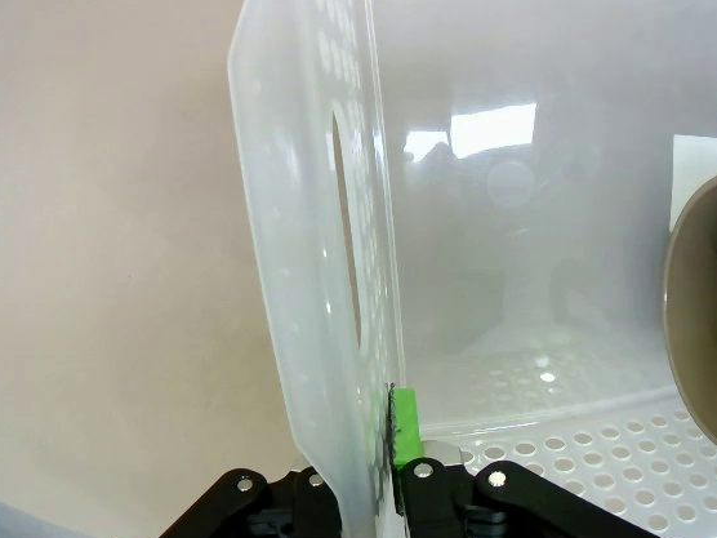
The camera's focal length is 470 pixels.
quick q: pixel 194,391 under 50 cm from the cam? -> yep
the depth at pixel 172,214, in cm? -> around 18.3 cm
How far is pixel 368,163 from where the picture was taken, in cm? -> around 15.4 cm
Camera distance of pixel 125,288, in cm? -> around 19.9 cm
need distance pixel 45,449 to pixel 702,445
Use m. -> around 0.381 m
